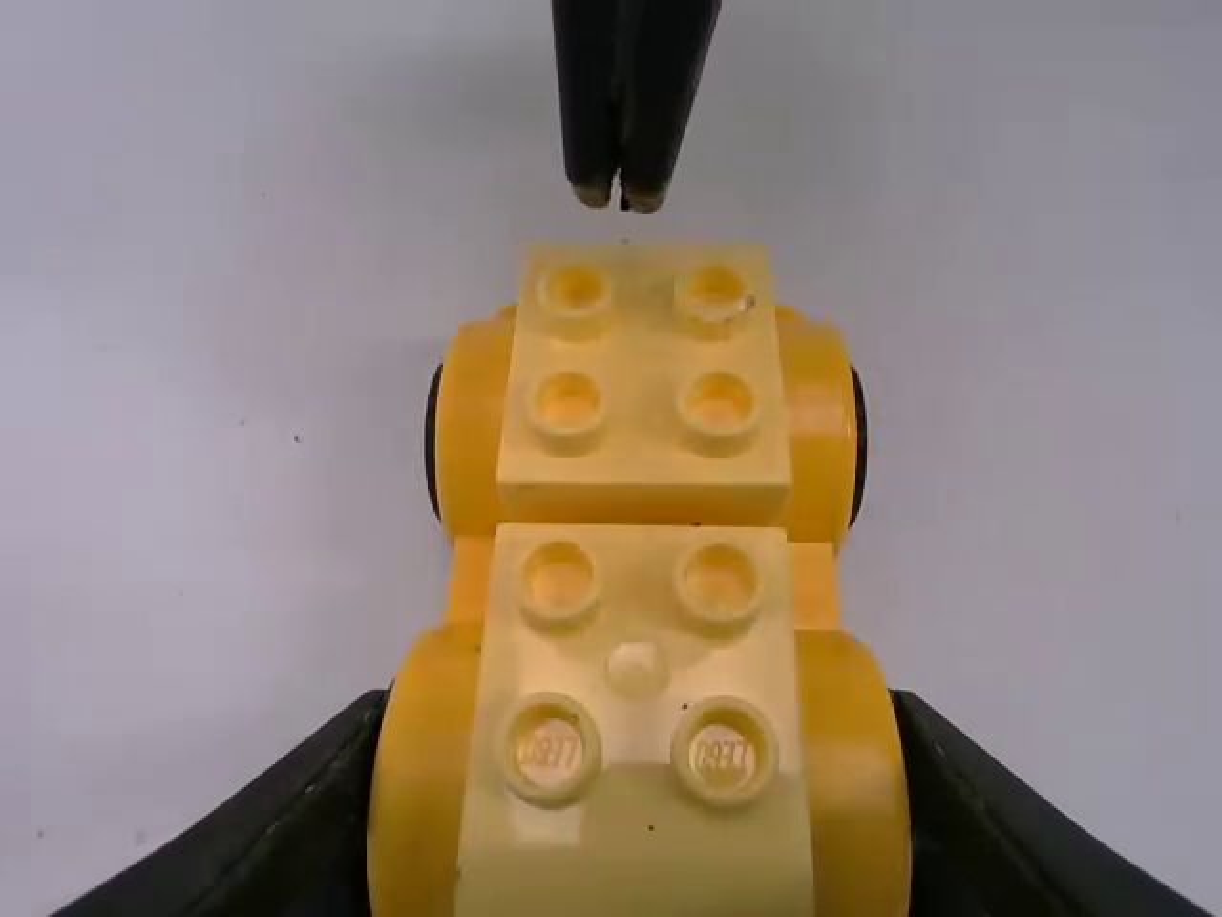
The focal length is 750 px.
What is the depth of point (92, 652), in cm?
11.4
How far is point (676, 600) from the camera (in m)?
0.076
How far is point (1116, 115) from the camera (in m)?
0.170
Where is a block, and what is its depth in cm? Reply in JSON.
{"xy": [638, 778], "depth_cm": 7.0}
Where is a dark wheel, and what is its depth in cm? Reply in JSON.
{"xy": [860, 400], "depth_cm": 10.9}
